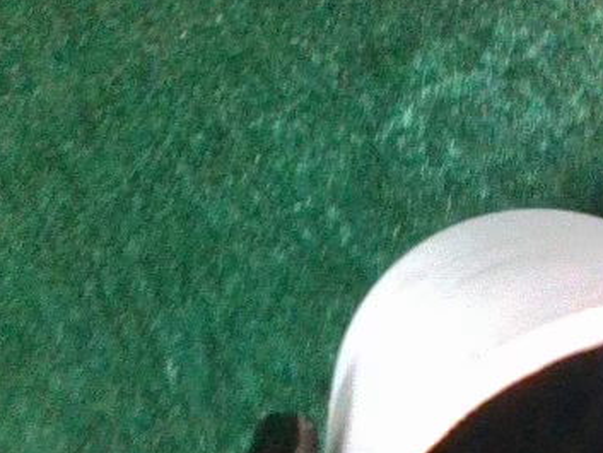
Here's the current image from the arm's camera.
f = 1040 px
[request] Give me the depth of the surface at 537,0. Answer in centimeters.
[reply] Roughly 28.5 centimeters.
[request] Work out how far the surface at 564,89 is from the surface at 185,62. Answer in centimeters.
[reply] That's roughly 10.5 centimeters.
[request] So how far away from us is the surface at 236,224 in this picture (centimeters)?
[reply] It's roughly 28.8 centimeters from the lens.
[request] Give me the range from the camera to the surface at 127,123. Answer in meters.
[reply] Somewhere near 0.283 meters.
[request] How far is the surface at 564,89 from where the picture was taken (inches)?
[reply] That's 11.4 inches.
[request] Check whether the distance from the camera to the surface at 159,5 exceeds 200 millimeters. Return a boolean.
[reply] true
